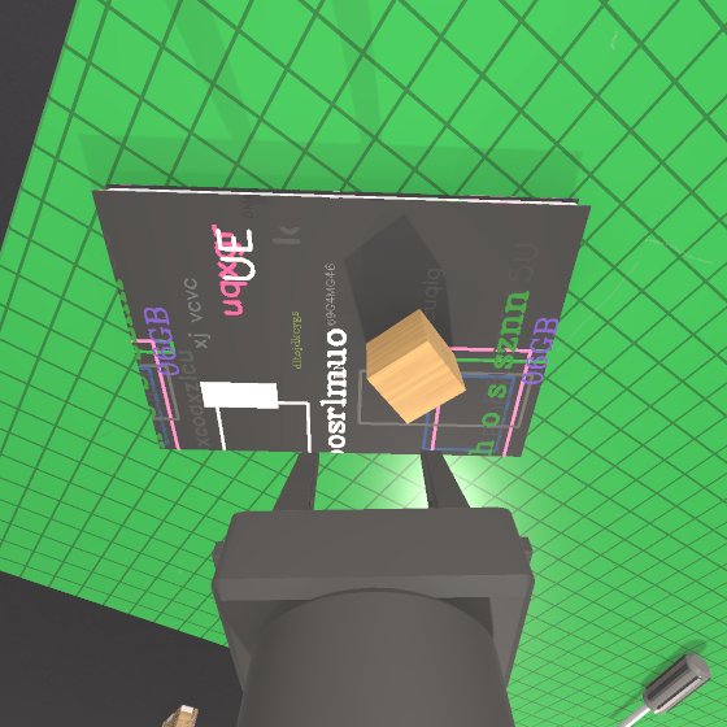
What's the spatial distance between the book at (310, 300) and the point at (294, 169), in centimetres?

roughly 5.6 centimetres

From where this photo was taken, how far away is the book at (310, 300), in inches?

roughly 8.4 inches

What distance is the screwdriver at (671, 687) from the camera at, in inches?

roughly 16.0 inches

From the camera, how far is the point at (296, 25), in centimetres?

roughly 17.1 centimetres

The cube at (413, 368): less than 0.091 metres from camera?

nope

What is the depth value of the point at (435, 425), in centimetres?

roughly 25.3 centimetres

